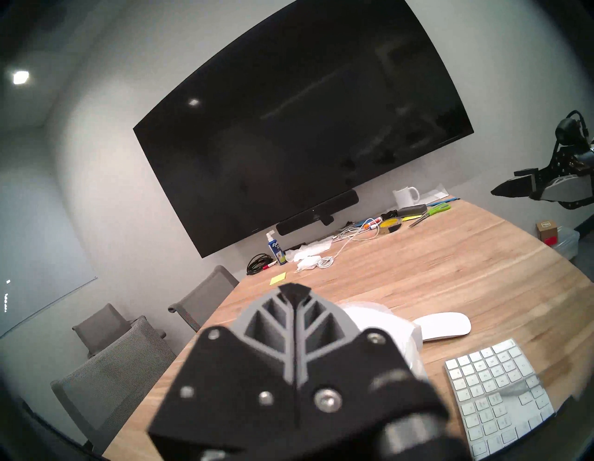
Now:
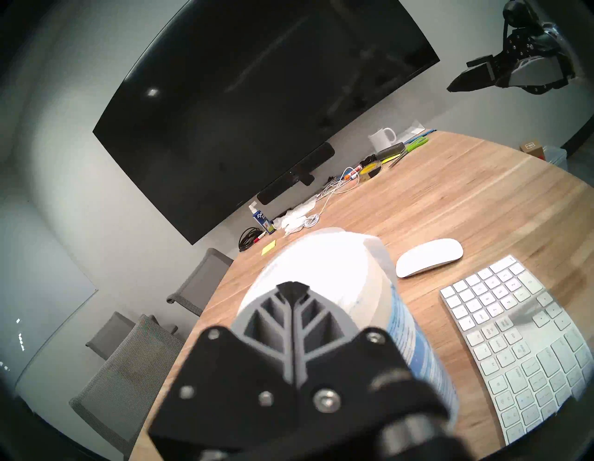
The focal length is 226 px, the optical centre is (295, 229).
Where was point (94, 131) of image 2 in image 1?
[134, 128]
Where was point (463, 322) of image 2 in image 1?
[460, 393]
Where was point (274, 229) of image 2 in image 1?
[286, 260]
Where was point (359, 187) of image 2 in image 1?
[377, 239]
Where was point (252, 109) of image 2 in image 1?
[290, 146]
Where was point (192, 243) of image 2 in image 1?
[203, 256]
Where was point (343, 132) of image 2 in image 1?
[370, 183]
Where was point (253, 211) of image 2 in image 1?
[270, 239]
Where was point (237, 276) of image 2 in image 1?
[241, 300]
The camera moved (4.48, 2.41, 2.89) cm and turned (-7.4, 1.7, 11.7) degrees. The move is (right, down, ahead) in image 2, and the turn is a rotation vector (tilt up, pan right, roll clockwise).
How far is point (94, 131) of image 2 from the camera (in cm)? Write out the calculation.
Same point in image 1: (134, 128)
Lens distortion: too large to triangulate
Depth by eye ≈ 113.7 cm
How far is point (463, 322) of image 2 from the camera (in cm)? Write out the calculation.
Same point in image 1: (460, 393)
Lens distortion: too large to triangulate
Depth by eye ≈ 23.9 cm
